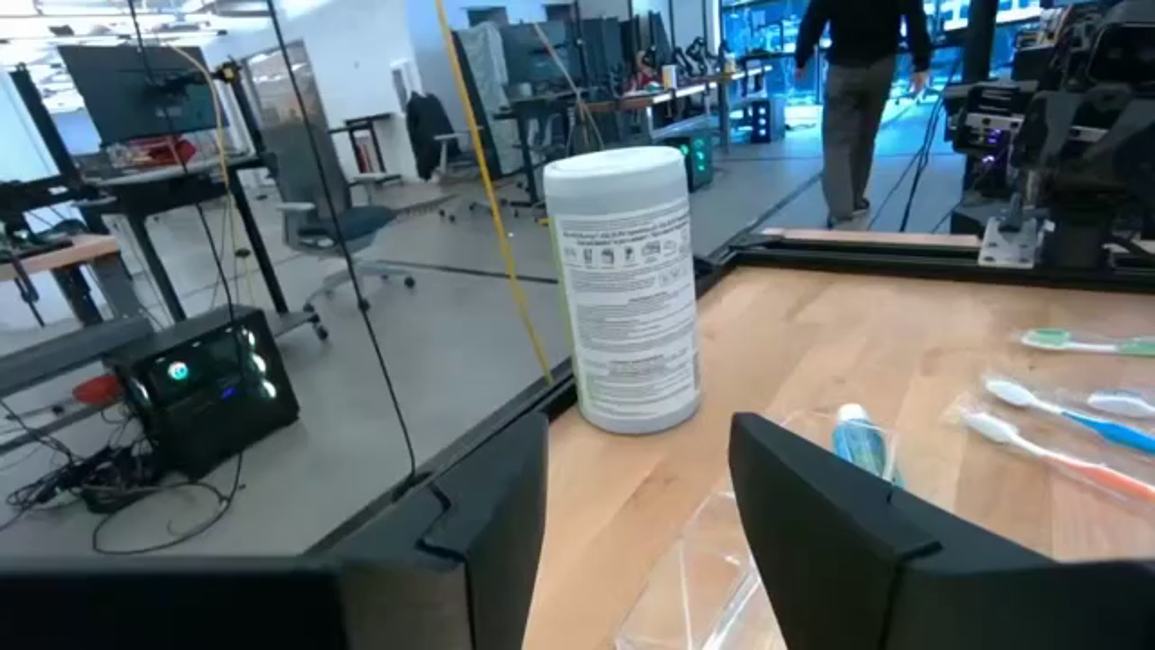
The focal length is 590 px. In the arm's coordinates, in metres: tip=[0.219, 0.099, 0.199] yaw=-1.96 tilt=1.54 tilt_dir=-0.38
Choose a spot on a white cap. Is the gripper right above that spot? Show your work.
White cap: pixel (852, 412)
Going straight down, the gripper lands: below the picture
Gap right in the picture ≈ 0.165 m
Gap up in the picture ≈ 0.284 m
Picture right, in the arm's axes = (cos(yaw), sin(yaw)) = (cos(-1.96), sin(-1.96)) = (-0.379, -0.925)
Picture up, in the arm's axes = (-sin(yaw), cos(yaw)) = (0.925, -0.379)
Move = gap right * picture right + gap up * picture up = 0.165 * (-0.379, -0.925) + 0.284 * (0.925, -0.379) = (0.200, -0.260) m
Target = tip + move = (0.219, 0.099) + (0.200, -0.260) = (0.419, -0.161) m
Distance to move = sqrt(0.200^2 + (-0.260)^2) = 0.328 m
Lined up (within 0.02 m)? 0.328 >= 0.02, so no
